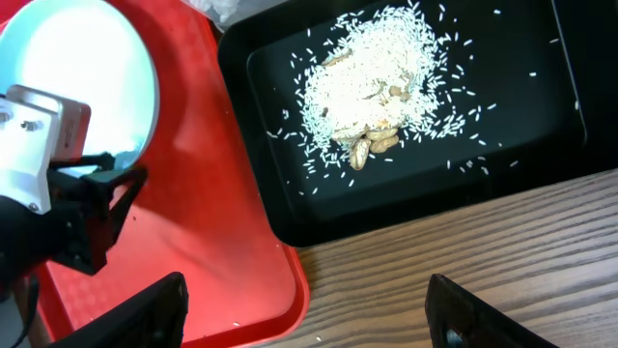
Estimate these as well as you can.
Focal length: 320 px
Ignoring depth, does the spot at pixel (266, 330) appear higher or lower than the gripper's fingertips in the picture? Lower.
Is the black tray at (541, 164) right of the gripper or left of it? Right.
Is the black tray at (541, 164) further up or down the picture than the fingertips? Up.
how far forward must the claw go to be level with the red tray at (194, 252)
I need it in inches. About 7.1 inches.
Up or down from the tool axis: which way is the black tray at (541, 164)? Down.
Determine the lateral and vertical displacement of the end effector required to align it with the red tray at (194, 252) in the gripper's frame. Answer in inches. Left by 4.5 inches; down by 5.2 inches.
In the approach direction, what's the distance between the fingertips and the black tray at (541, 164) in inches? About 6.1 inches.
